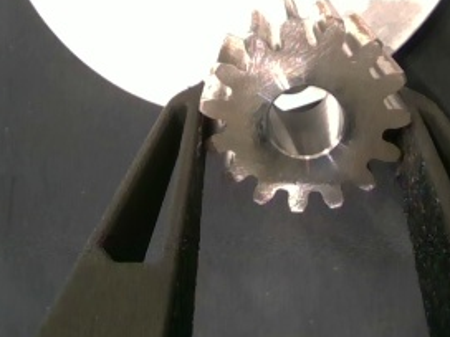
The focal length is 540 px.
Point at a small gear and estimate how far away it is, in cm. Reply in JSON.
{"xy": [306, 146], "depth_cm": 11.4}
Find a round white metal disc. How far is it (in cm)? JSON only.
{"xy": [141, 7], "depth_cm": 15.6}
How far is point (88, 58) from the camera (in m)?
0.163
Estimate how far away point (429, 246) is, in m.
0.095
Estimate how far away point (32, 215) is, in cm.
19.1
